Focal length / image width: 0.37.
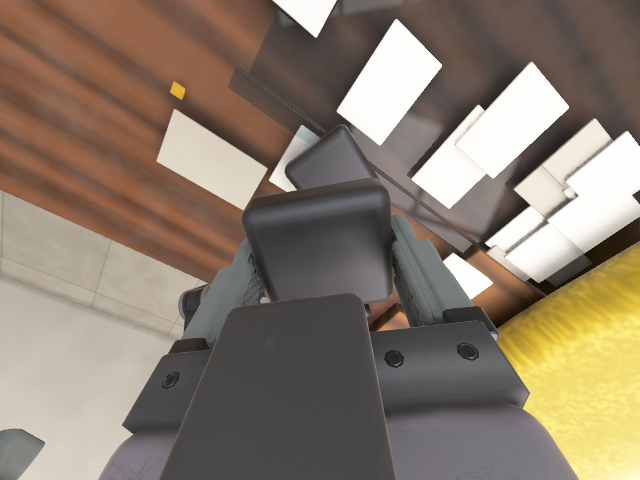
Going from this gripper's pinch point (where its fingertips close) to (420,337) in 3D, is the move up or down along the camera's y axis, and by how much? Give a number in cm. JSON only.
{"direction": "down", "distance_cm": 2.3}

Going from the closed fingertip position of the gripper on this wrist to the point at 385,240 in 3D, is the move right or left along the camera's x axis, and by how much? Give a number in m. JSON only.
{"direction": "right", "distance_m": 0.030}

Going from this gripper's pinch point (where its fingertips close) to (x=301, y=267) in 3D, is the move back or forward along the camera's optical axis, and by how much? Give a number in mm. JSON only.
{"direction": "back", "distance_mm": 26}

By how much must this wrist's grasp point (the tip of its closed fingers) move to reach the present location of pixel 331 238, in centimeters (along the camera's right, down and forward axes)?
(0.3, -0.4, -3.4)

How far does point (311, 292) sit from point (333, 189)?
0.059 metres

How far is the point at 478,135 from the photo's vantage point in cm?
24.3

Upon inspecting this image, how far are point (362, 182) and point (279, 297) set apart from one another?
0.254ft

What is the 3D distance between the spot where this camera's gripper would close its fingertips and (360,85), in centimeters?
15.7

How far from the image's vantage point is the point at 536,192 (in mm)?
279

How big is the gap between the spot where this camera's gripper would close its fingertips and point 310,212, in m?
0.045

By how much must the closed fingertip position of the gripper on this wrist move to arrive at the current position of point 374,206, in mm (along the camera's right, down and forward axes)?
(22, -19, -42)

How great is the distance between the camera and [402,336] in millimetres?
68

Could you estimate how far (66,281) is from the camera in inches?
54.53

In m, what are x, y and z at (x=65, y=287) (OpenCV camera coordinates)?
(-1.427, 0.266, 1.408)

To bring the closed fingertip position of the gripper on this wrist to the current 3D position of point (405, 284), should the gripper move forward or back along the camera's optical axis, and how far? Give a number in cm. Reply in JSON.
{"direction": "back", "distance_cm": 4.1}

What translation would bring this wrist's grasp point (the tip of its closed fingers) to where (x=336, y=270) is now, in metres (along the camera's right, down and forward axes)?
(0.006, 0.013, -0.024)

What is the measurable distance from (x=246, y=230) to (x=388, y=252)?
0.240 feet

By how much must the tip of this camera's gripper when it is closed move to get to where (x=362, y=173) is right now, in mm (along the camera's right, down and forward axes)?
(39, -68, 86)

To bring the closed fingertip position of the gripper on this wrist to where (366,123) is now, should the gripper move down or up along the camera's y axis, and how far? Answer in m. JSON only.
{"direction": "up", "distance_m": 0.113}

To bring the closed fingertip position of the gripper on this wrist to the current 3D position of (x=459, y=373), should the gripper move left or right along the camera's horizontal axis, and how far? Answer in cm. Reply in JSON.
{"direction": "right", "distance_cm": 2.9}
